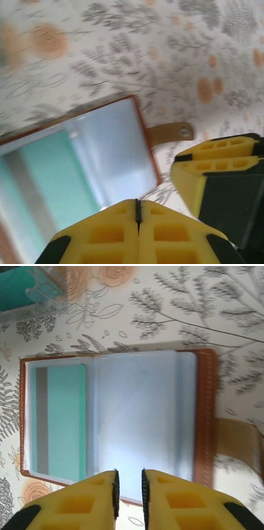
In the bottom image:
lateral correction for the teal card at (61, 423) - Left
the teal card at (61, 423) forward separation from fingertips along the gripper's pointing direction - 7.2 centimeters
